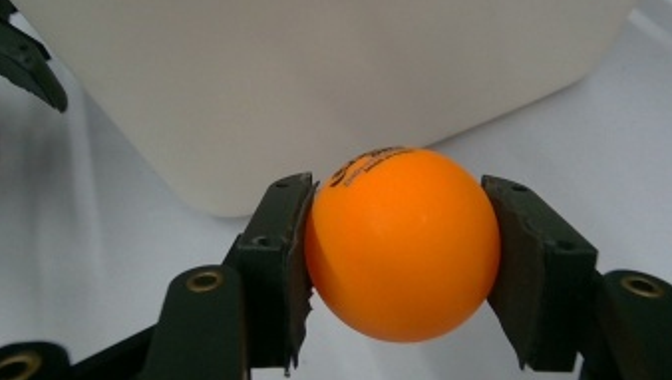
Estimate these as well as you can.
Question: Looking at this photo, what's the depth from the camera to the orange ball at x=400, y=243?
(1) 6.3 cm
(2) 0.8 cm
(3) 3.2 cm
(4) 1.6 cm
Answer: 1

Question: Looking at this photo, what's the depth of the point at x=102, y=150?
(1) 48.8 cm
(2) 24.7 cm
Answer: 2

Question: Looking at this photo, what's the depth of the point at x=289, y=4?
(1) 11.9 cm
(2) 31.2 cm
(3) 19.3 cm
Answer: 1

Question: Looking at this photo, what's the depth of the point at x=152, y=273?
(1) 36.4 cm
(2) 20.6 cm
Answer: 2

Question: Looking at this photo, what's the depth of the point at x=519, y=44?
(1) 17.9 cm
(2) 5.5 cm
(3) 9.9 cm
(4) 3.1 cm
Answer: 1

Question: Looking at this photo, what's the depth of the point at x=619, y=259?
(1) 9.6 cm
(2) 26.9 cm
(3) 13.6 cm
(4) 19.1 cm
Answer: 4

